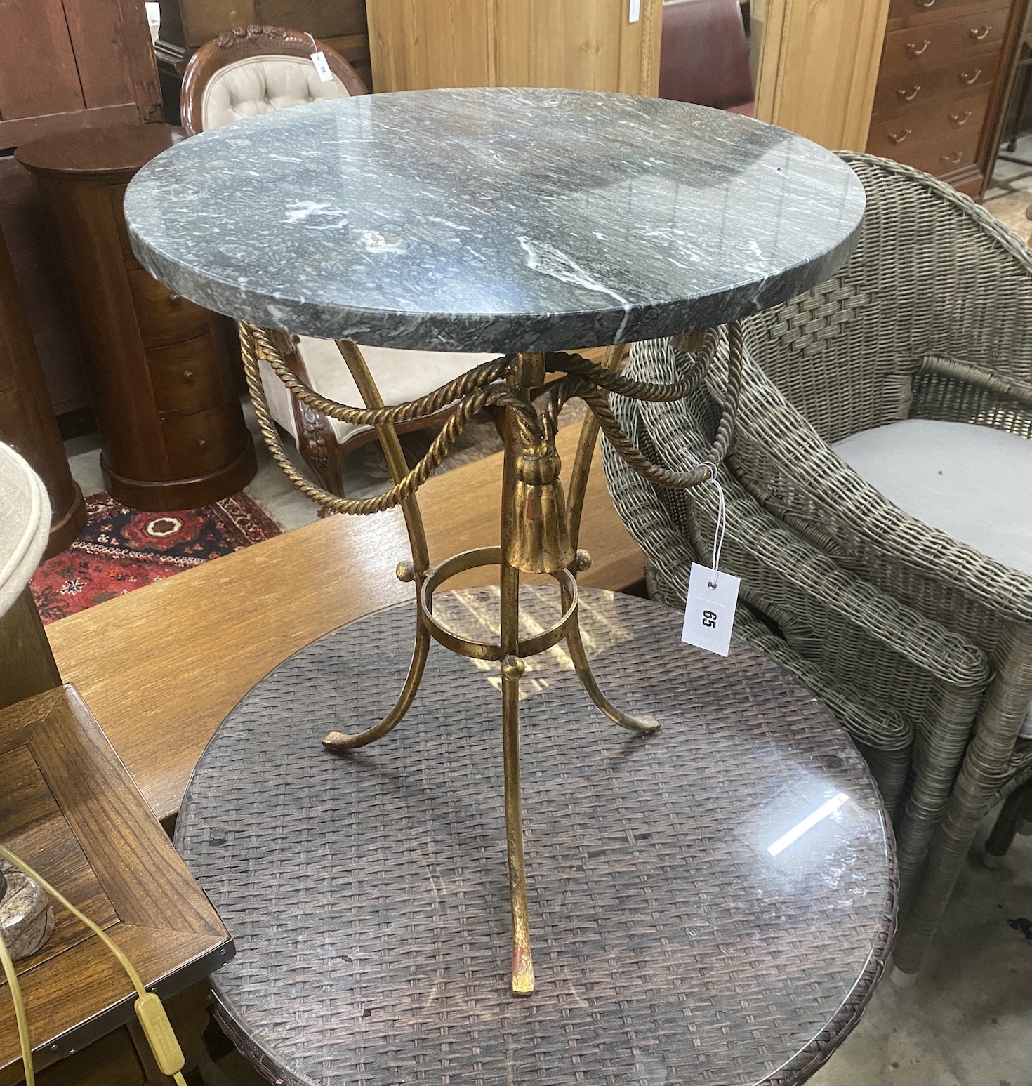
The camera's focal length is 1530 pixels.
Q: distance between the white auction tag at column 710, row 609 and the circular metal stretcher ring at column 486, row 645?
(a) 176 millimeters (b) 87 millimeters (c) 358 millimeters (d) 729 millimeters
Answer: a
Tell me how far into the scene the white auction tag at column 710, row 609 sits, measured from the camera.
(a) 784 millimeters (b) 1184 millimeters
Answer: b
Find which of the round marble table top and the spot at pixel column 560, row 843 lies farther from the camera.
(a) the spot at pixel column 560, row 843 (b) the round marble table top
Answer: a
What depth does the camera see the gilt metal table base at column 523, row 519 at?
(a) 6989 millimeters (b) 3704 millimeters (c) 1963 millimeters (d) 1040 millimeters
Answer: d
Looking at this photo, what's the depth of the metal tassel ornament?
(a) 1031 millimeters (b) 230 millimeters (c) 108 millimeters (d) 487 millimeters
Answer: a
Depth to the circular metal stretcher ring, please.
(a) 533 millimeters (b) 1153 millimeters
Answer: b
